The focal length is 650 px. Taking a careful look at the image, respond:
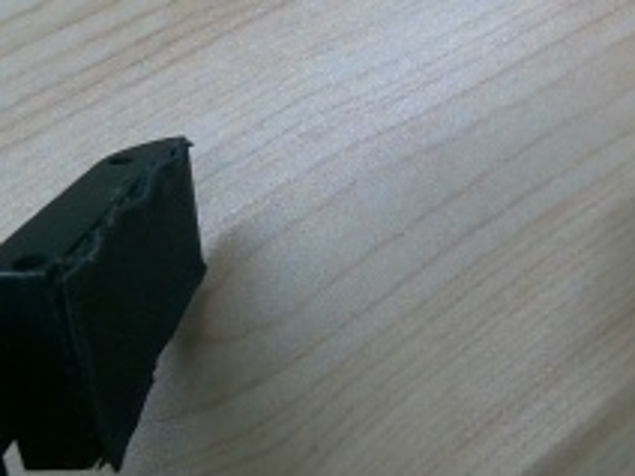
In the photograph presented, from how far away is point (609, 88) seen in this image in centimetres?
11.0

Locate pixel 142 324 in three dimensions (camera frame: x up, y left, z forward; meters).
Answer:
(-0.010, 0.020, 0.080)

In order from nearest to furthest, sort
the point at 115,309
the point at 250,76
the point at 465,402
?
the point at 115,309, the point at 465,402, the point at 250,76

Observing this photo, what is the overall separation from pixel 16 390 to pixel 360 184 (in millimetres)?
59

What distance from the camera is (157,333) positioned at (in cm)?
8.4

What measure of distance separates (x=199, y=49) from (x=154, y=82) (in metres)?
0.010

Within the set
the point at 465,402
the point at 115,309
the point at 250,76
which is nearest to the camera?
the point at 115,309

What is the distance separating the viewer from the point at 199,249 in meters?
0.105

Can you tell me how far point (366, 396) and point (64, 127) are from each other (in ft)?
0.231

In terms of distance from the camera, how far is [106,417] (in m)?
0.072

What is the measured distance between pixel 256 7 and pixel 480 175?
54 millimetres

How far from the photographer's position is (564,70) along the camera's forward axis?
11.2 centimetres

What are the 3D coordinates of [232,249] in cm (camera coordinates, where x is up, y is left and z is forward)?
(-0.2, 1.3, 10.8)

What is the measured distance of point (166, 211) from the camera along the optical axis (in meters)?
0.086

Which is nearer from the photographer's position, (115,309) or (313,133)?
(115,309)

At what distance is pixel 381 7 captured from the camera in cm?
12.1

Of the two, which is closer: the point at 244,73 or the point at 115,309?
the point at 115,309

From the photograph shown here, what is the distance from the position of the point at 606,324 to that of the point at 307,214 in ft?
0.166

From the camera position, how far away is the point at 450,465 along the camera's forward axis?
0.093m

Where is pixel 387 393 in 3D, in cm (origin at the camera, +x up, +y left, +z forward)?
(-2.3, -1.1, 9.7)

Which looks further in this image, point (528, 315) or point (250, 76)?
point (250, 76)

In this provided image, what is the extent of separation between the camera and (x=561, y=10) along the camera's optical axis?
117mm
